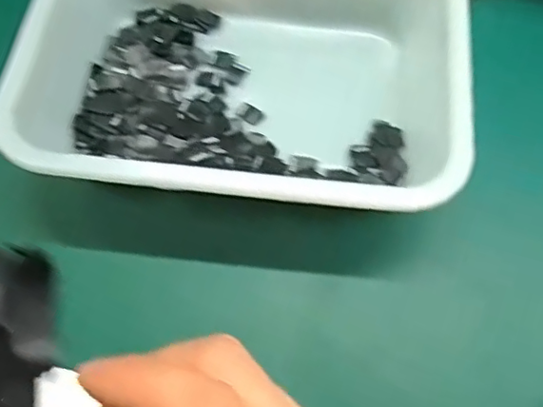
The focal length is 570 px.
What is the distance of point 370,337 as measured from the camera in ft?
1.045

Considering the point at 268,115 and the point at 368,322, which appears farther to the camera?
the point at 268,115

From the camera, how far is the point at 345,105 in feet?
1.227

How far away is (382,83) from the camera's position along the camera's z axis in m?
0.379

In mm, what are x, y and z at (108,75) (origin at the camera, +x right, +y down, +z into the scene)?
(-105, -83, 373)

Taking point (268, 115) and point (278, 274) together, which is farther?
point (268, 115)

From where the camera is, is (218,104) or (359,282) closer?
(359,282)

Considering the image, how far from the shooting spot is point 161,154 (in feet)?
1.138

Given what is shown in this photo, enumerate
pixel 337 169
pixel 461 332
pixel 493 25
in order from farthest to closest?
pixel 493 25
pixel 337 169
pixel 461 332

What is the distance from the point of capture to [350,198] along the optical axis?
292mm

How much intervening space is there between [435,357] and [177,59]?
0.804 ft

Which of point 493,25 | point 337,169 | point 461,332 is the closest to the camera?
point 461,332

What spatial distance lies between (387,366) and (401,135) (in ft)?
0.463

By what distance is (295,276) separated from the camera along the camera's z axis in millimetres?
334

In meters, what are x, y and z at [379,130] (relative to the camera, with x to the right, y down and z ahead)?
(0.069, -0.046, 0.363)

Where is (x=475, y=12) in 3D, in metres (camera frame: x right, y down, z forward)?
(0.149, -0.139, 0.410)

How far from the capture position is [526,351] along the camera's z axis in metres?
0.311

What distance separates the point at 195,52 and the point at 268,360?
20.6 cm

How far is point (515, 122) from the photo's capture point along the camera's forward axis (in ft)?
1.219

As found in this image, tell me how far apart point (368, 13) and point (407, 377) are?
24.0 centimetres

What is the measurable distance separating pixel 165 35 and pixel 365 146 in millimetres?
155

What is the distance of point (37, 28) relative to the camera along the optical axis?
325 millimetres

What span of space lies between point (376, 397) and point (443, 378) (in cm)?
3.7
